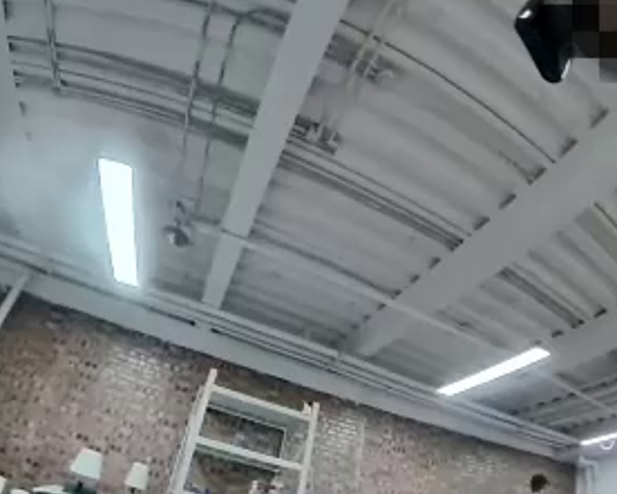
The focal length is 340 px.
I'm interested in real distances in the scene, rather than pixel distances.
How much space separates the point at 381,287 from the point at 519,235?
4.053 ft

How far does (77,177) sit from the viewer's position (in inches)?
93.41

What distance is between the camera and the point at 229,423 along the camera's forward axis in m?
2.723

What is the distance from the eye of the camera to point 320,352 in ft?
10.077

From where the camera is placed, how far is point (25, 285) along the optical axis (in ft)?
8.837

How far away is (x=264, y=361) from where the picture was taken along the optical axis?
10.730 feet

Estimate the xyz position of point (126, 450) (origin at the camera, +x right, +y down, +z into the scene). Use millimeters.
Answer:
(-1542, 1657, 2228)

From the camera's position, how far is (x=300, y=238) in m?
2.616

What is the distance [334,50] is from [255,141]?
0.591m

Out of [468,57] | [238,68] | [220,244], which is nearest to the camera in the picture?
[468,57]

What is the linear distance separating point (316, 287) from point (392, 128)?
1.556 m

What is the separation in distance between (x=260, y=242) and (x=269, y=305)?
2.837 ft

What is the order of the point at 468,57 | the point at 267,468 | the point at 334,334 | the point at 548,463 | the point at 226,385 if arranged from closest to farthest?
the point at 468,57 < the point at 267,468 < the point at 226,385 < the point at 334,334 < the point at 548,463

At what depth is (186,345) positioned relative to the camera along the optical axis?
303.3 cm

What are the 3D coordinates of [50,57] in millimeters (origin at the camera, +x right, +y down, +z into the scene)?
(-1477, -1257, 1684)

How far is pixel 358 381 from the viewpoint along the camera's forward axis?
3.569m

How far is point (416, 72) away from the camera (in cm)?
165.7

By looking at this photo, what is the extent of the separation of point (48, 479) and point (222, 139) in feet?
9.632

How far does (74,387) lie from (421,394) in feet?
11.572

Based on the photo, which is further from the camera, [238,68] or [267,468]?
[267,468]

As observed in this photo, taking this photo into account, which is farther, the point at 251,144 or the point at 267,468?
the point at 267,468

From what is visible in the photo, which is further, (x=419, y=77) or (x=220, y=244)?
(x=220, y=244)

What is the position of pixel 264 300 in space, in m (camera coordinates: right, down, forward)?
(-0.425, 0.518, 3.276)
